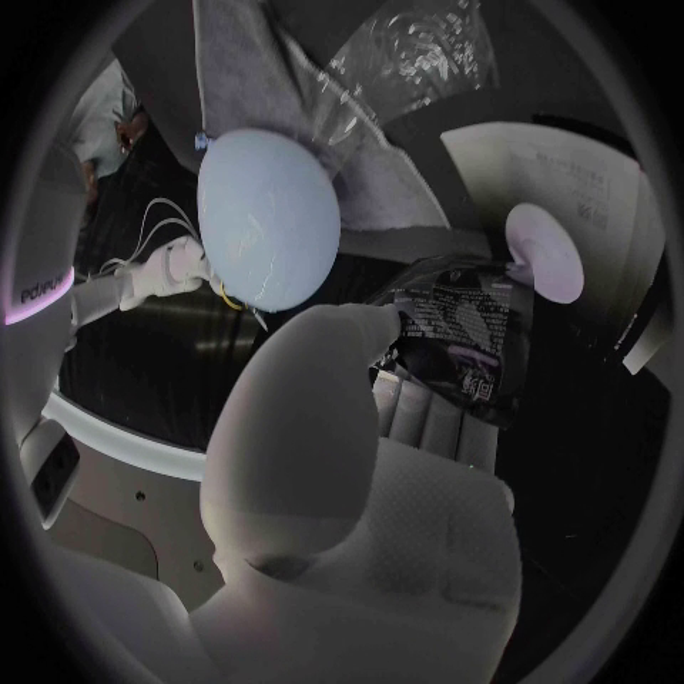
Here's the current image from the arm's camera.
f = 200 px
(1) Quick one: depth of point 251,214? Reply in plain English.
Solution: The z-distance from the camera to point 251,214 is 15.3 cm.
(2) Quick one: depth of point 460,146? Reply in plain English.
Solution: The z-distance from the camera to point 460,146 is 10.2 cm.
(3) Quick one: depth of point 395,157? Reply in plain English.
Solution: The z-distance from the camera to point 395,157 is 15.0 cm.
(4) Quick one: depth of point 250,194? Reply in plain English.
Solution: The z-distance from the camera to point 250,194 is 14.7 cm.
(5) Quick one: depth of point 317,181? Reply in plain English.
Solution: The z-distance from the camera to point 317,181 is 17.7 cm.
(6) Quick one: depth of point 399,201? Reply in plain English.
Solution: The z-distance from the camera to point 399,201 is 21.0 cm.
